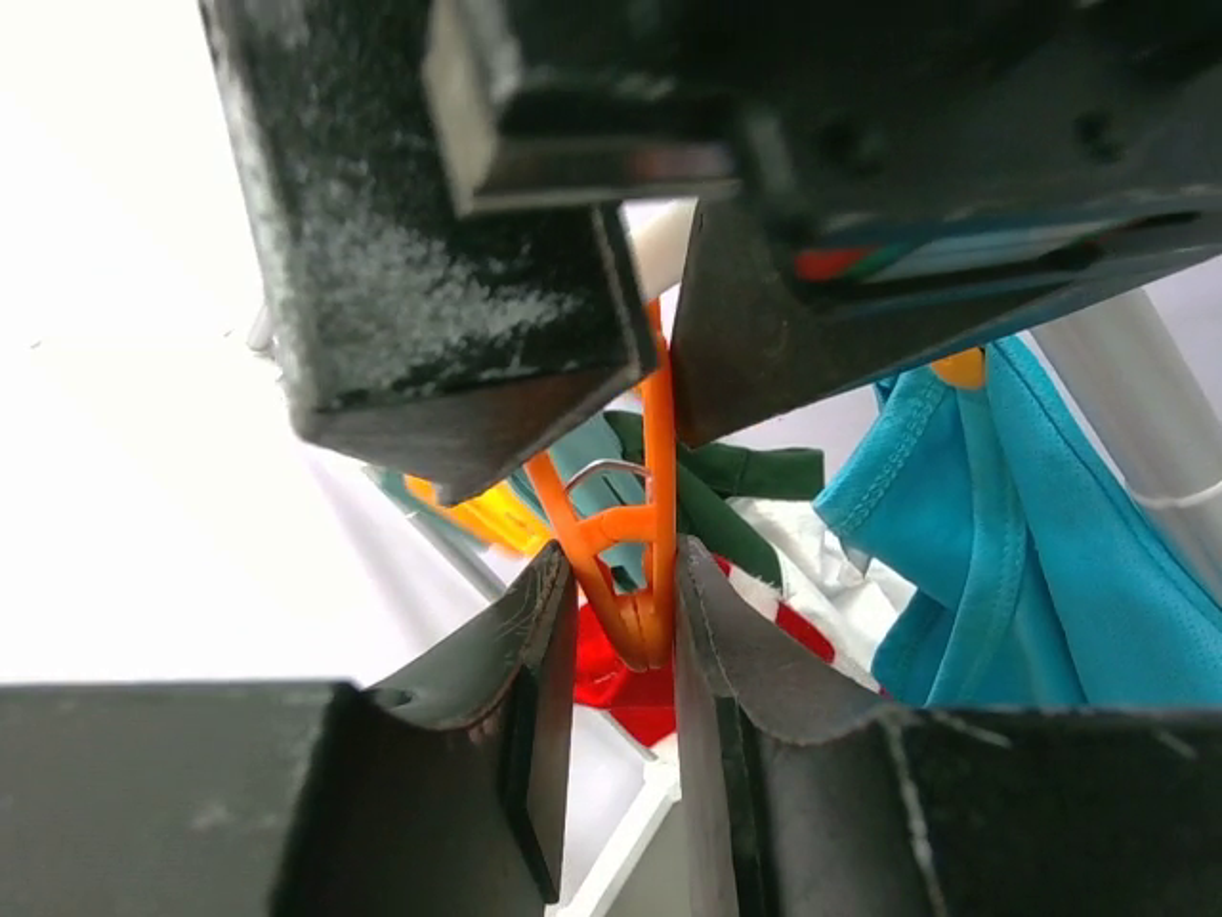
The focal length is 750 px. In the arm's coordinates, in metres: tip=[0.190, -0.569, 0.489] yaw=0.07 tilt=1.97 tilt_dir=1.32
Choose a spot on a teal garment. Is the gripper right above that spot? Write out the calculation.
Teal garment: pixel (1054, 602)
Where the gripper would land: (625, 555)
Gap right in the picture ≈ 0.067 m
Gap up in the picture ≈ 0.025 m (as if seen from straight overhead; perspective puts the point's pixel below the landing spot)
Picture right, in the arm's axes = (cos(yaw), sin(yaw)) = (cos(0.07), sin(0.07)) = (0.998, 0.070)
Picture up, in the arm's axes = (-sin(yaw), cos(yaw)) = (-0.070, 0.998)
Move = gap right * picture right + gap up * picture up = 0.067 * (0.998, 0.070) + 0.025 * (-0.070, 0.998) = (0.065, 0.030) m
Goal = tip + move = (0.190, -0.569) + (0.065, 0.030) = (0.255, -0.539) m
Length of the move = sqrt(0.065^2 + 0.030^2) = 0.072 m
Lined up (within 0.02 m)? 0.072 >= 0.02, so no
